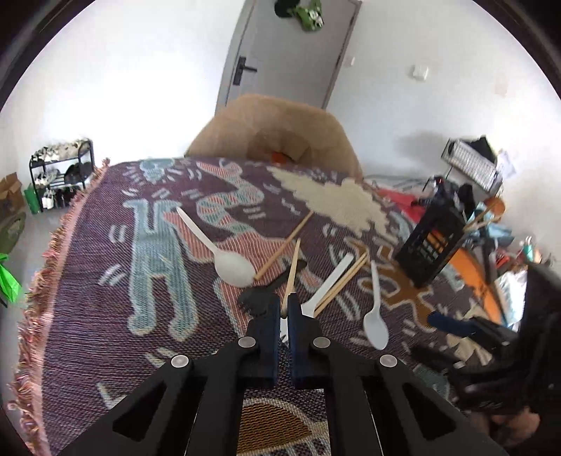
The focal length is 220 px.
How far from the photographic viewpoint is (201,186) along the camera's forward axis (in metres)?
0.35

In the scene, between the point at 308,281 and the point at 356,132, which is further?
the point at 356,132

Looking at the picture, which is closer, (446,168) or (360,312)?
(360,312)

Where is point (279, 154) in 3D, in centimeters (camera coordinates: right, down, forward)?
(-0.9, -29.4, 66.8)

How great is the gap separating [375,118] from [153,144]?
5.188 feet

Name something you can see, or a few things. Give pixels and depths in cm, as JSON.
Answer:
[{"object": "patterned woven tablecloth", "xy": [147, 246], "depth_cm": 22.2}]

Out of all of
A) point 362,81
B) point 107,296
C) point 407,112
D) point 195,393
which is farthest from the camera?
point 362,81

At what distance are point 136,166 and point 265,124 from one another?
42.4 centimetres

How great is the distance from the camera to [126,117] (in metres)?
1.07

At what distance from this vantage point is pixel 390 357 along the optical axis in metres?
0.07

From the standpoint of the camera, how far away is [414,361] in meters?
0.19

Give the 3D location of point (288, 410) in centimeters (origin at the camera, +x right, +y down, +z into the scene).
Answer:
(0.5, 13.3, 13.6)

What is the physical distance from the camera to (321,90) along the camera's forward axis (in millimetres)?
1430

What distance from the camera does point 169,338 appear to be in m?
0.16

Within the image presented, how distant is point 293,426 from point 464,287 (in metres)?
0.43

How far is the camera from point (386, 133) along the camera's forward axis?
1040mm

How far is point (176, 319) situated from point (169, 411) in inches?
5.74

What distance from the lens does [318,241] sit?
12.47 inches
